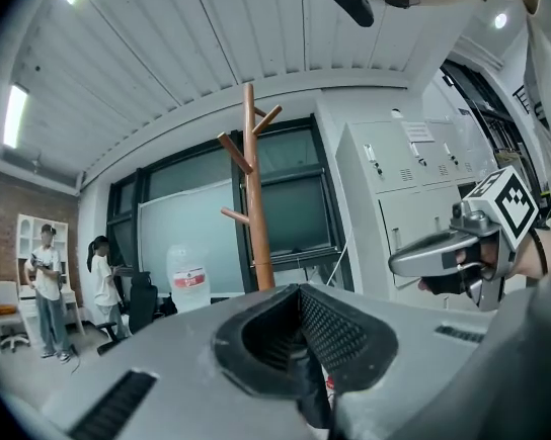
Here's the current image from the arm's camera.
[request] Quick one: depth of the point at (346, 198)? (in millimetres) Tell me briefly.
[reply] In this image, the depth of the point at (346, 198) is roughly 1046 mm.
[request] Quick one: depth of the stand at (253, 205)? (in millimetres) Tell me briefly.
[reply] In this image, the depth of the stand at (253, 205) is roughly 307 mm.
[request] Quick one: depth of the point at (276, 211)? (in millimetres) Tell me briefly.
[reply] In this image, the depth of the point at (276, 211) is roughly 1585 mm.
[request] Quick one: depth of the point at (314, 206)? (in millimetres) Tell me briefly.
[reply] In this image, the depth of the point at (314, 206) is roughly 1522 mm.
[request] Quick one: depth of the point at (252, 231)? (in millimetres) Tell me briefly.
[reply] In this image, the depth of the point at (252, 231) is roughly 303 mm.
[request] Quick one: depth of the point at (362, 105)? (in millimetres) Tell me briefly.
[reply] In this image, the depth of the point at (362, 105) is roughly 1190 mm.
